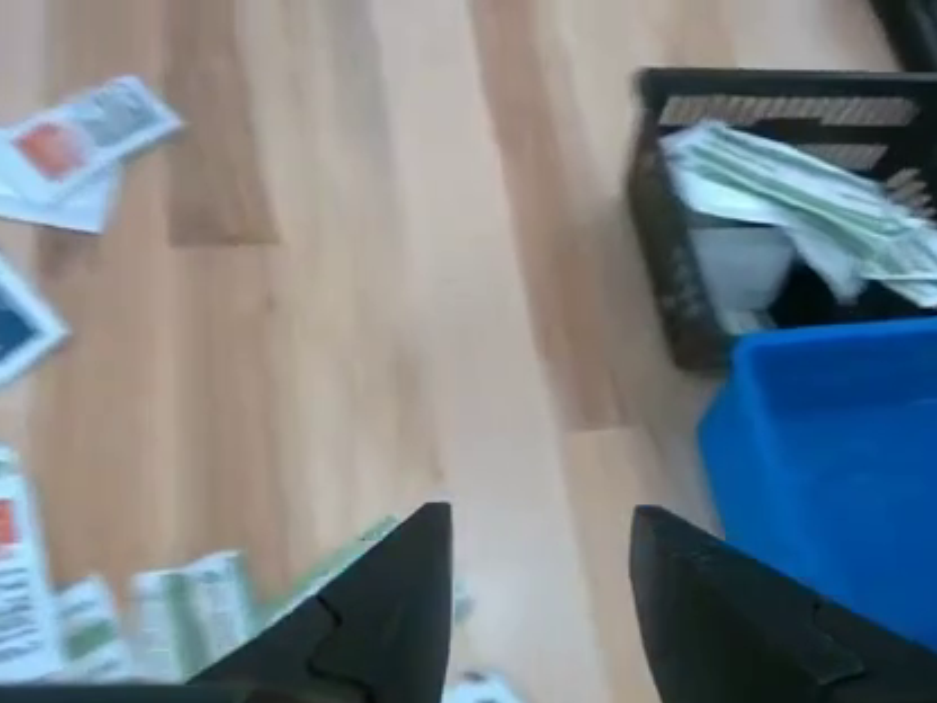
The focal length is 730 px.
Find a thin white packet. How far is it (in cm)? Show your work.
Location: (115, 120)
Edges: (5, 182), (153, 95)
Size in pixels = √((153 - 5)² + (182 - 95)²) = 172 px
Real size ≈ 6.3 cm
Distance from the camera = focal length · real size / size in pixels = 730 · 6.3 / 172 = 26.7 cm
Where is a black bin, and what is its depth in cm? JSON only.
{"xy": [890, 125], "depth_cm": 31.0}
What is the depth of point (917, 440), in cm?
29.2
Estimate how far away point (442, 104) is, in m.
0.31
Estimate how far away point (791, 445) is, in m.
0.28
